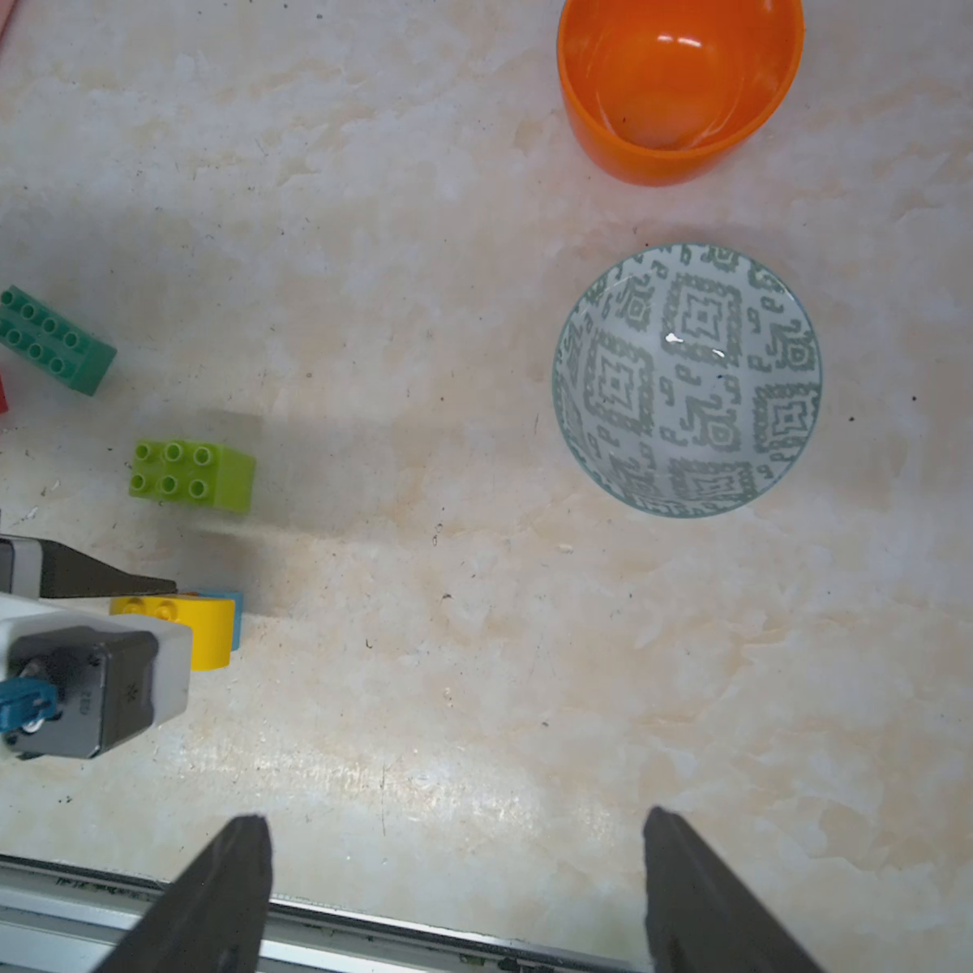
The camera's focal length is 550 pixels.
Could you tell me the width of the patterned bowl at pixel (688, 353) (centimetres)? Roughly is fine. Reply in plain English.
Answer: The patterned bowl at pixel (688, 353) measures 11cm across.
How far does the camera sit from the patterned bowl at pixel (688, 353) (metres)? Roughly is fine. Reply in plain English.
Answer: The distance between the lens and the patterned bowl at pixel (688, 353) is 0.28m.
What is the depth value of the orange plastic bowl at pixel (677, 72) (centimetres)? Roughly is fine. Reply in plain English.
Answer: The distance between the lens and the orange plastic bowl at pixel (677, 72) is 28cm.
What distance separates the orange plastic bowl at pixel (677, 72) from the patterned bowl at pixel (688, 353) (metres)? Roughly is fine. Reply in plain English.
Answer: The straight-line distance between the orange plastic bowl at pixel (677, 72) and the patterned bowl at pixel (688, 353) is 0.14m.
